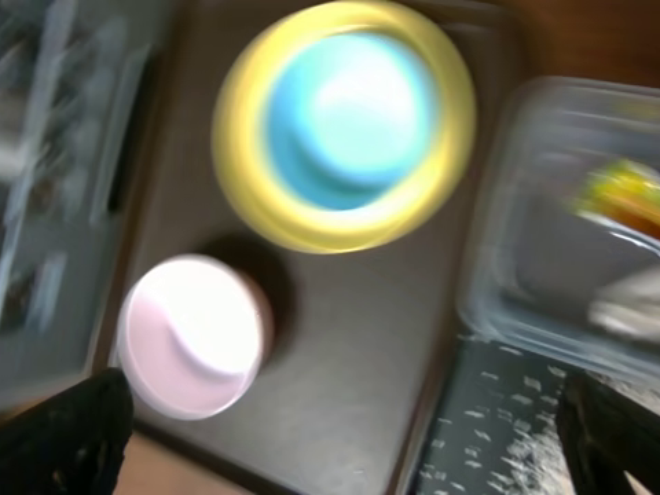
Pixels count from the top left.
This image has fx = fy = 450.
> Checking: how far is point [596, 83] from point [457, 406]?
(A) 0.07 metres
(B) 0.25 metres
(C) 0.13 metres
B
> How far do you reckon point [319, 304] is from point [267, 109]?
(A) 0.02 metres
(B) 0.07 metres
(C) 0.04 metres
(D) 0.15 metres
D
> Distance of point [444, 223] from the lens?
(A) 0.22 metres
(B) 0.49 metres
(C) 0.32 metres
C
